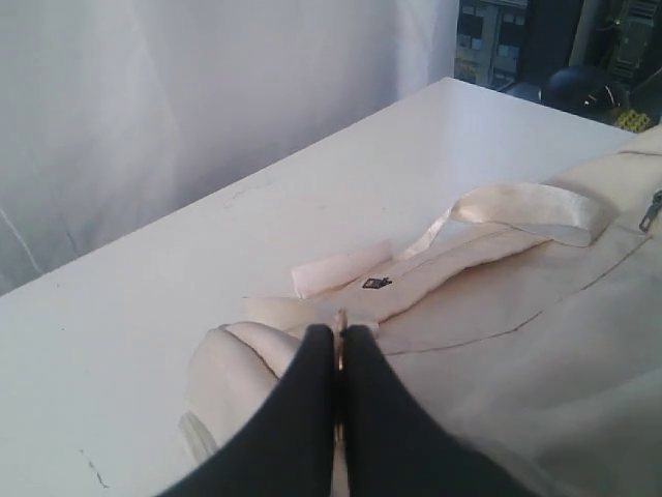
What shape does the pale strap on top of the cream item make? It makes a curved, arching loop.
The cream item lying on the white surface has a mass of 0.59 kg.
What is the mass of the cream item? 0.59 kg
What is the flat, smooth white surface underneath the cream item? A white tabletop
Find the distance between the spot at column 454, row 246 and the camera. Around 452 mm.
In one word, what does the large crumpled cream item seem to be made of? Fabric
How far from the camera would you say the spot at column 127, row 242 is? Maybe 596 mm.
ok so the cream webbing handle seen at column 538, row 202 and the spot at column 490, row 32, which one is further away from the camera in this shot The spot at column 490, row 32 is farther.
